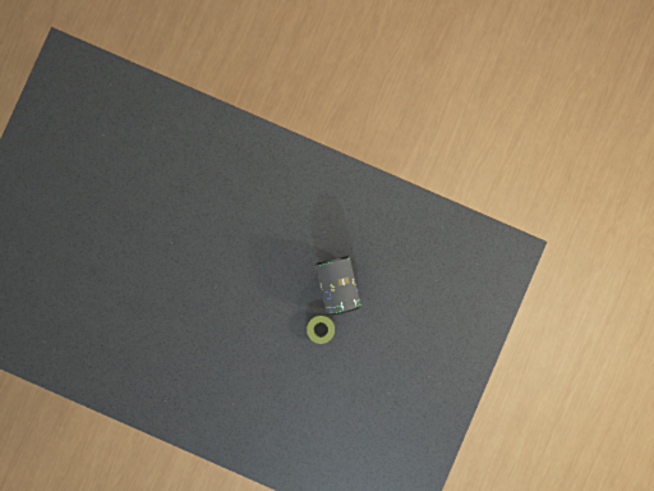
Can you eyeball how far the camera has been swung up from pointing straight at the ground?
1 deg

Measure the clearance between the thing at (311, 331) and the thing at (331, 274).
13mm

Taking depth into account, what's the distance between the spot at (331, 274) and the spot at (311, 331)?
143mm

